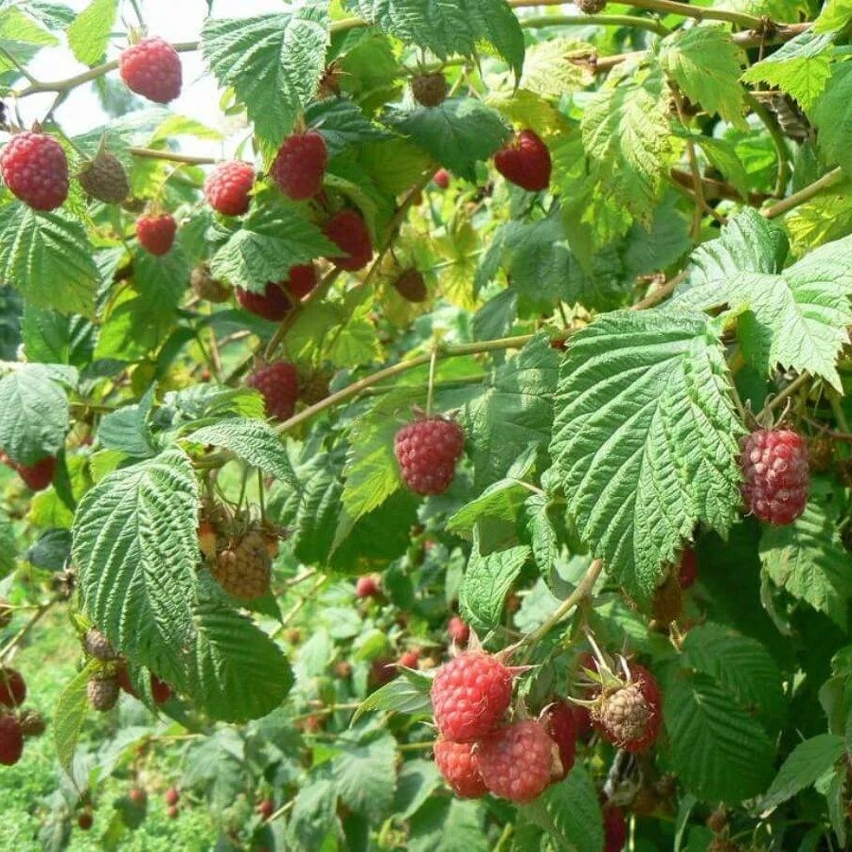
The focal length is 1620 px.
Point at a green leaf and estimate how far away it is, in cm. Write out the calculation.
Location: (647, 436)
Endpoints: (644, 593), (647, 311)
Size in pixels = sqrt((647 - 644)^2 + (593 - 311)^2) = 282 px
Actual size ≈ 7.3 cm
Depth = focal length * actual size / size in pixels = 1620 * 7.3 / 282 = 41.9 cm
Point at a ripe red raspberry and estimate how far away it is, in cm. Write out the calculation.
Location: (774, 475)
Endpoints: (772, 430), (778, 524)
Size in pixels = sqrt((778 - 772)^2 + (524 - 430)^2) = 94 px
Actual size ≈ 2.4 cm
Depth = focal length * actual size / size in pixels = 1620 * 2.4 / 94 = 41.4 cm
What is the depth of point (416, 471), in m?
0.548
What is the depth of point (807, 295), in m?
0.421
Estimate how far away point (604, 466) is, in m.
0.421
